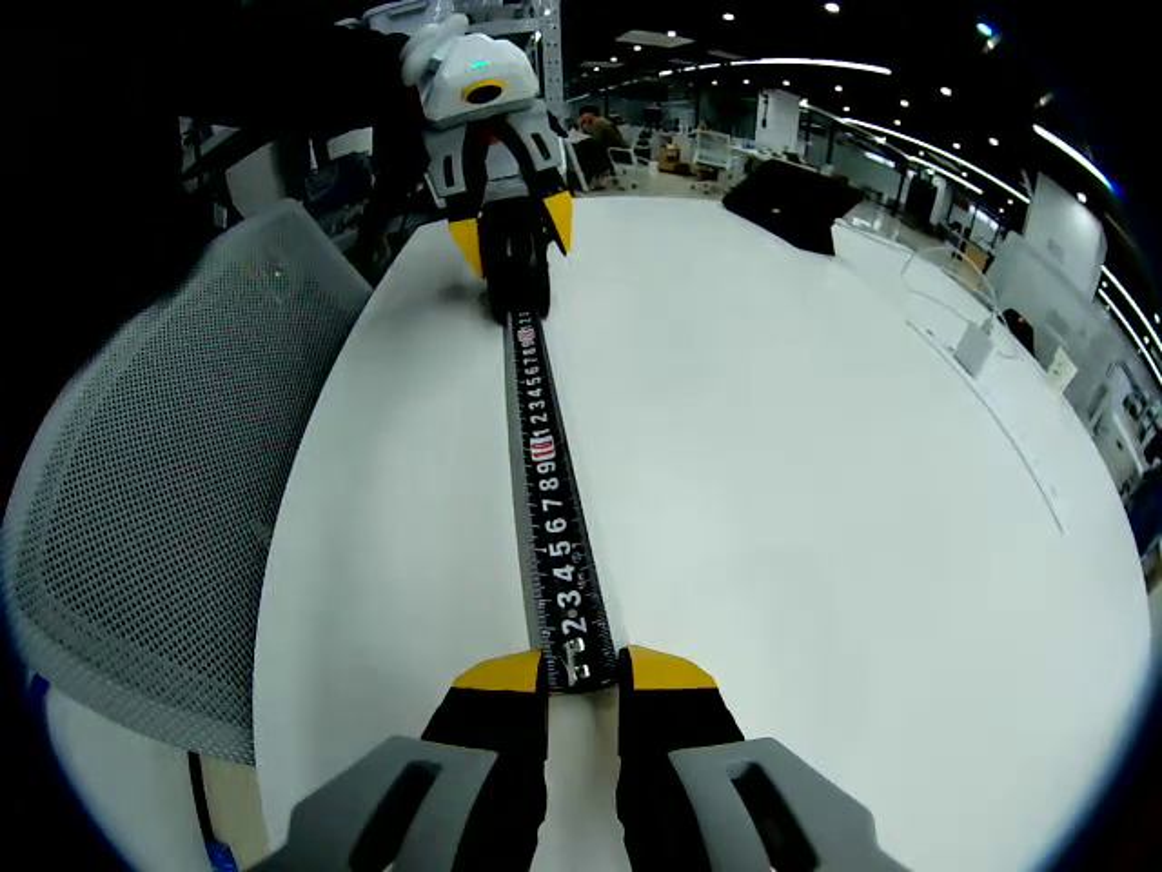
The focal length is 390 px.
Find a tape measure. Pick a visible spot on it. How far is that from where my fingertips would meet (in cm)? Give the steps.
Where the fingertips would meet: pixel (595, 636), depth: about 12.5 cm
Tape measure: pixel (558, 567), depth: about 13.5 cm
Forward = object depth - fingertip depth = 13.5 - 12.5 = 1.0 cm
Right of the fingertips: about -1.3 cm
Down from the fingertips: about -2.3 cm
Total distance = sqrt(forward^2 + right^2 + down^2) = sqrt(1.0^2 + (-1.3)^2 + (-2.3)^2) = 2.8 cm
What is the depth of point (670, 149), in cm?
349.1
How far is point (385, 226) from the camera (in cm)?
85.7
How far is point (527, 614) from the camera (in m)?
0.135
